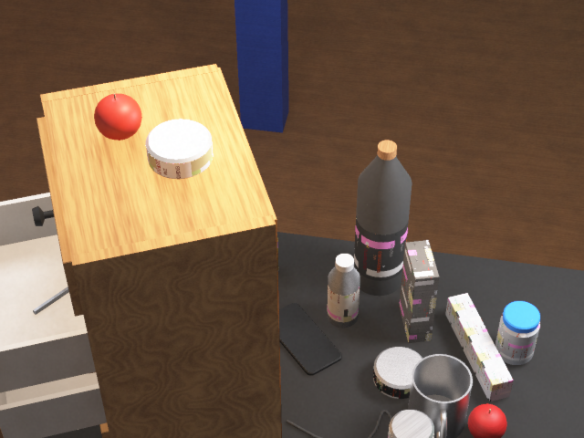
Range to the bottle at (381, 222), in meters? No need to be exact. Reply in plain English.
Approximately 1.8 m.

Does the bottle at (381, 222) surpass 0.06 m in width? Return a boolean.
True

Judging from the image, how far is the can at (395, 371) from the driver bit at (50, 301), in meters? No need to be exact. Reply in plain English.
I get 0.6 m.

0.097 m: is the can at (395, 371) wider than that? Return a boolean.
False

